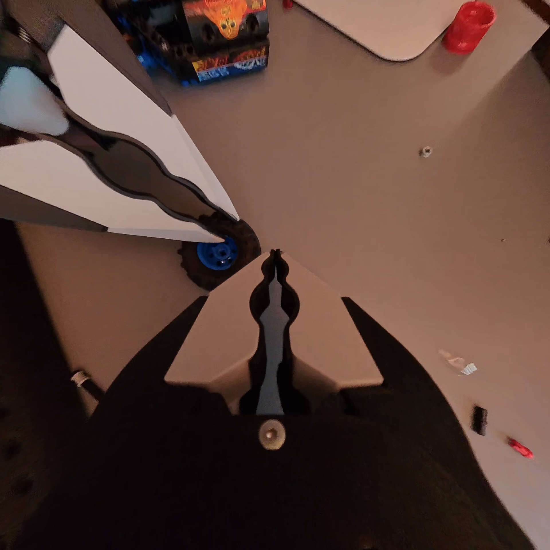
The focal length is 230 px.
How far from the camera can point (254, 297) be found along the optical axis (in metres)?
0.096

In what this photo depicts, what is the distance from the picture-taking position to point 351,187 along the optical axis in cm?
18.8

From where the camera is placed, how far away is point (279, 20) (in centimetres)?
22.5

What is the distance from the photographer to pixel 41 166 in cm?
9.4

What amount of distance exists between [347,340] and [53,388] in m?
0.191

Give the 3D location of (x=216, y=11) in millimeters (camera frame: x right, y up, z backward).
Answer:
(-40, 179, -157)

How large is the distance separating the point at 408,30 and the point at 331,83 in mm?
91

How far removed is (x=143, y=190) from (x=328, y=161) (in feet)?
0.512

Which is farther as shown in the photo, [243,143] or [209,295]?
[243,143]

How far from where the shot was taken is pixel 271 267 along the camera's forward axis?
0.404 ft

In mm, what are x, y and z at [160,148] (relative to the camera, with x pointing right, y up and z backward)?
(-56, 62, -112)

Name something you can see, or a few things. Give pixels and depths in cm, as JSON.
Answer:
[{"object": "wheel", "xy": [217, 253], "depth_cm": 15.5}, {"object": "black pin", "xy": [479, 419], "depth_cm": 14.8}, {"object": "red pin", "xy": [520, 448], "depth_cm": 14.3}, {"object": "truck", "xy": [220, 38], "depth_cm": 16.8}]

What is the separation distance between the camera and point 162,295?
0.571 feet

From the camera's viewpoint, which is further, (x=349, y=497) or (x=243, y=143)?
(x=243, y=143)

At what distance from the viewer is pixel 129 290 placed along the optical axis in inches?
6.89

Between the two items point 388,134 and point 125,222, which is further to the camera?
point 388,134

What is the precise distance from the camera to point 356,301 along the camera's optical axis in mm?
170

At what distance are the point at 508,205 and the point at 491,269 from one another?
5.6cm
